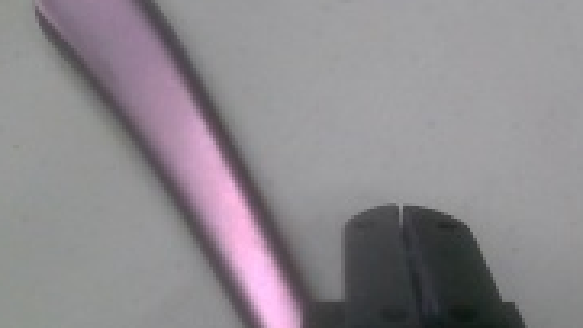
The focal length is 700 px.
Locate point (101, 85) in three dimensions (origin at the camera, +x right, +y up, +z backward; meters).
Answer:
(-0.033, 0.014, -0.126)

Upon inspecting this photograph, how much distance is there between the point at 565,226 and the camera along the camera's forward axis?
0.12 meters

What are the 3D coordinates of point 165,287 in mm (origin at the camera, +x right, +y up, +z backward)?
(-20, -20, -115)

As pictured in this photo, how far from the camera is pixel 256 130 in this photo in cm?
12.3

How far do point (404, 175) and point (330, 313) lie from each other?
0.04 metres

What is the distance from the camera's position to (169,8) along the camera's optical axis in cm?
13.1

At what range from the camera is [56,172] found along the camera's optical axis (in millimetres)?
122

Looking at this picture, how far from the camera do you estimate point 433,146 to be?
122 mm

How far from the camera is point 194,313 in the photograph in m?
0.11

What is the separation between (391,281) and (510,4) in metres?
0.07

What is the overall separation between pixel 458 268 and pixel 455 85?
0.05 metres

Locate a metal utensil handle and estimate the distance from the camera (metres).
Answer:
[165,110], 0.123 metres

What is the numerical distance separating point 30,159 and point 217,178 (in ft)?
0.11

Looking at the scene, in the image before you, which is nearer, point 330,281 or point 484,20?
point 330,281

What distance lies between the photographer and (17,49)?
0.424 feet

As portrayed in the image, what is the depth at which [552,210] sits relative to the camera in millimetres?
117
